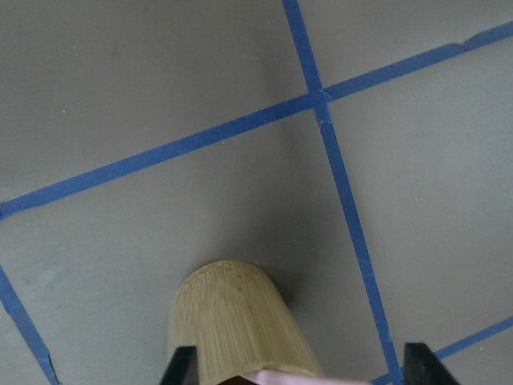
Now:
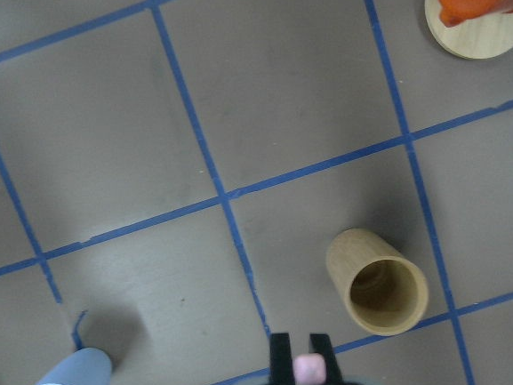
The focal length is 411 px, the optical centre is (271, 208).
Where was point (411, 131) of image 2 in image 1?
[324, 85]
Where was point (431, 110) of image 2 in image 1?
[358, 47]
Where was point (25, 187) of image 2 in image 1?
out of view
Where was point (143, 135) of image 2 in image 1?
out of view
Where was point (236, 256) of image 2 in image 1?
[15, 329]
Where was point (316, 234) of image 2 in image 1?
[167, 276]
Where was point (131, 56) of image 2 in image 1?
out of view
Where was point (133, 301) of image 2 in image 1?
out of view
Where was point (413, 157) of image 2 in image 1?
[330, 133]
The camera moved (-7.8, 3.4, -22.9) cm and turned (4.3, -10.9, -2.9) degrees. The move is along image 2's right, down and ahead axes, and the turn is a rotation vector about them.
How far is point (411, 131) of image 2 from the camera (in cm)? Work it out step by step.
Match in image 1: (324, 85)
Lens distortion: small
With the camera's turn undone = (324, 85) rotated by (-4.3, 10.9, 2.9) degrees = (410, 118)
Parallax in y = 118 − 131 = -13 px
Pixels from centre = 118 − 208 = -90 px
Depth = (focal length × move down − pixels from centre × move ahead) / parallax = (411 × 3.4 − (-90) × (-22.9)) / (-13) = (1397.4 − 2061) / (-13) = -663.6 / (-13) = 51.0 cm
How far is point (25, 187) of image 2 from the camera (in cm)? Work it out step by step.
Match in image 1: out of view, so can't triangulate
Depth ≈ 50.7 cm
